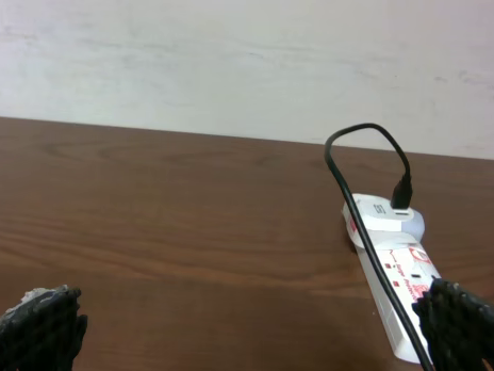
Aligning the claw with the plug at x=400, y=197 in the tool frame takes 168 mm to the right and 90 mm down.
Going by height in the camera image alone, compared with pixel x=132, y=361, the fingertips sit higher.
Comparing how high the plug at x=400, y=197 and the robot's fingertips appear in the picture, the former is higher.
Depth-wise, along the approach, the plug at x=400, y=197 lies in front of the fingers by 263 mm.
